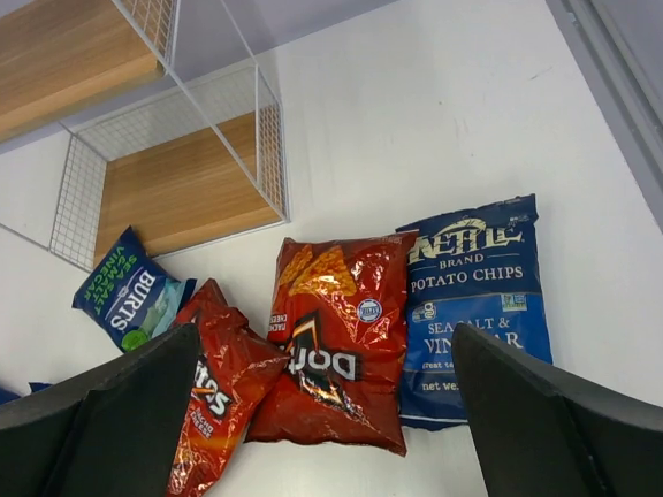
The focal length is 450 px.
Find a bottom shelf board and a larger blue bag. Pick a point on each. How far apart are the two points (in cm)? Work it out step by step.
Bottom shelf board: at (181, 191), depth ≈ 62.9 cm
Larger blue bag: at (473, 260), depth ≈ 42.8 cm
Offset in the image plane ≈ 35.9 cm
Depth offset = 62.9 - 42.8 = 20.1 cm
Straight-line distance = √(offset in the image plane² + depth offset²) = √(35.9² + 20.1²) = 41.1 cm
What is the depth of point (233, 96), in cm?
68.4
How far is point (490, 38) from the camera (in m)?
0.58
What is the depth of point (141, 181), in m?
0.66
